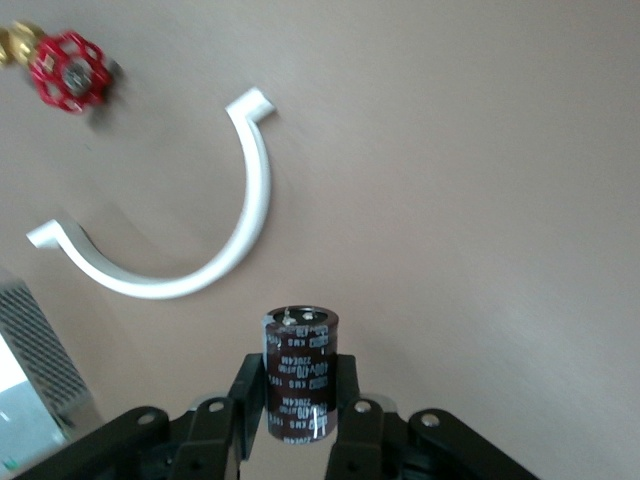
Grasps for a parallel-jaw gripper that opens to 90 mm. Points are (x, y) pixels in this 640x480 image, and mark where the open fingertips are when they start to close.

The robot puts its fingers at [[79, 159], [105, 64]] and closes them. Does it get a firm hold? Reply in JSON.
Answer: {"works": false, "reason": "slips"}

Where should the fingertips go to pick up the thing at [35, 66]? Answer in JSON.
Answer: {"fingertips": [[67, 125], [93, 28]]}

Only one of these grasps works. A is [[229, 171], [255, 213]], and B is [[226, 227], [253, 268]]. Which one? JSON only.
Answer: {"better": "B", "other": "finger_hits_object"}

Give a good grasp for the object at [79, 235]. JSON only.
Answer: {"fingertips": [[199, 253], [221, 292]]}

